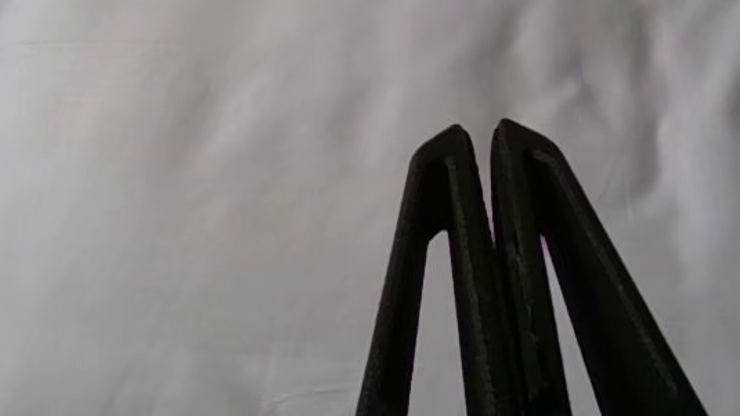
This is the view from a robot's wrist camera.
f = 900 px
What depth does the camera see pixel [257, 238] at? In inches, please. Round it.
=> 14
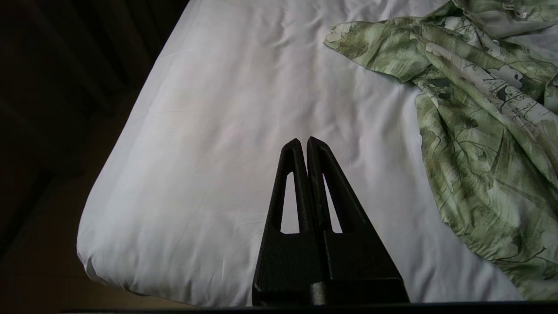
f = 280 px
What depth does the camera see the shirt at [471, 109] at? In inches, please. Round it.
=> 15
